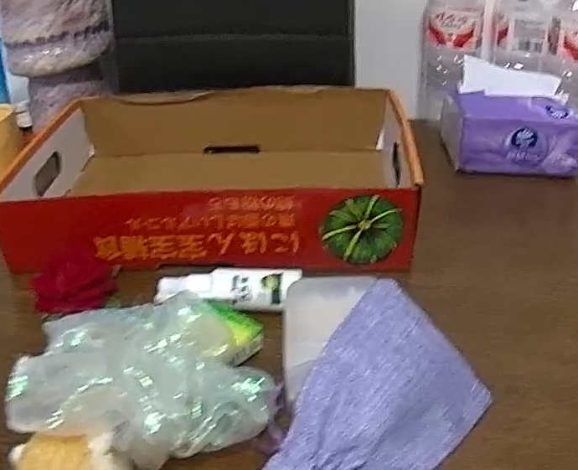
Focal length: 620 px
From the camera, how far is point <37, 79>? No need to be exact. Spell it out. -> seventy centimetres
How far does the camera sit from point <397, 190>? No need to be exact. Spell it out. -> forty-two centimetres
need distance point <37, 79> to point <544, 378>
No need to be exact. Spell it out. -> sixty-three centimetres
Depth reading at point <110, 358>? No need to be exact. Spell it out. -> twenty-six centimetres
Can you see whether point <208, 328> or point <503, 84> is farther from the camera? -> point <503, 84>
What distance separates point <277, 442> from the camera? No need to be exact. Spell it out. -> thirty-two centimetres
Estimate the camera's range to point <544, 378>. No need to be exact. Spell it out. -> thirty-six centimetres
